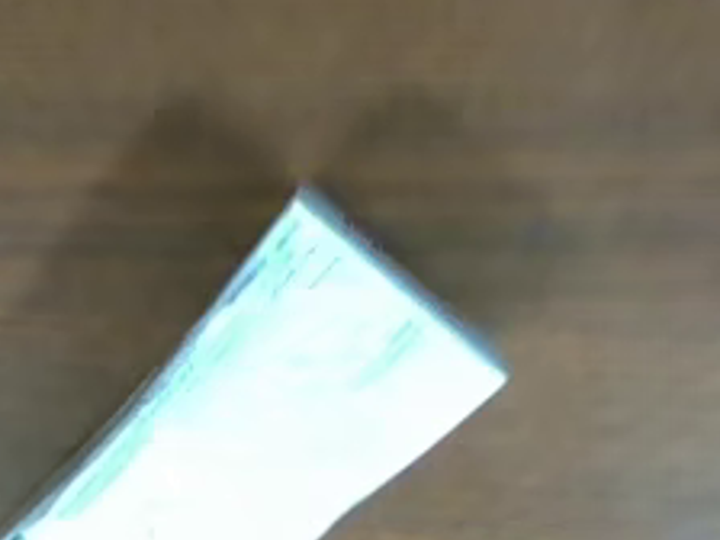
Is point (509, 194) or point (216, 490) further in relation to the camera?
point (509, 194)

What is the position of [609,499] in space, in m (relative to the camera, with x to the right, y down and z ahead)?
(0.053, 0.051, 0.244)

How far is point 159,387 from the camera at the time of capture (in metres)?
0.201

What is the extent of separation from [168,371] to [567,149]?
0.098 meters

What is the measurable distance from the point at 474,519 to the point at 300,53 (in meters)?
0.110

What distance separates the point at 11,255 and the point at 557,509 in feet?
0.442

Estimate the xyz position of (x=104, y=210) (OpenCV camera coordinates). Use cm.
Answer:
(-5.7, -1.3, 22.9)

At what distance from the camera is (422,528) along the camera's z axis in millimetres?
241

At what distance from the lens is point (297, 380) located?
0.203 m

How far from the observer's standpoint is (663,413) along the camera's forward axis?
24.3 centimetres

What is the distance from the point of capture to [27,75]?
0.225m

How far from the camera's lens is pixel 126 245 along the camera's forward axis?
0.755 feet

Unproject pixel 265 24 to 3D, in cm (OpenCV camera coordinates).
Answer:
(-2.1, -5.3, 22.8)

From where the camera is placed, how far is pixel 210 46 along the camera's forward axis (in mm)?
228

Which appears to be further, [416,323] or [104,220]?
[104,220]

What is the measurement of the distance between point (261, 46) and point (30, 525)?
11.3 centimetres

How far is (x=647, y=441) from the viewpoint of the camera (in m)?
0.243

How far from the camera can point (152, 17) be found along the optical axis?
22.6 cm

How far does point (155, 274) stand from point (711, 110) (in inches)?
4.85

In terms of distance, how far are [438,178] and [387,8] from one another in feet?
0.125

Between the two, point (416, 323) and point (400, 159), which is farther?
point (400, 159)
